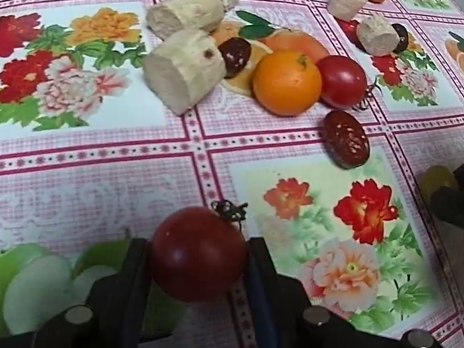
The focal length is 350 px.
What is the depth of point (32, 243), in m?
0.125
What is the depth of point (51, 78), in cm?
16.7
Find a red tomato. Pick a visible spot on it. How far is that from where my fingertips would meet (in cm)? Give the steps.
Where the fingertips would meet: at (195, 249), depth ≈ 13.1 cm
Red tomato: at (197, 253), depth ≈ 10.3 cm
Forward = object depth - fingertip depth = 10.3 - 13.1 = -2.8 cm
Right of the fingertips ≈ 0.1 cm
Down from the fingertips ≈ -0.6 cm
Straight-line distance = √(forward² + right² + down²) = √((-2.8)² + 0.1² + (-0.6)²) = 2.9 cm
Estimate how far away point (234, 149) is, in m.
0.165
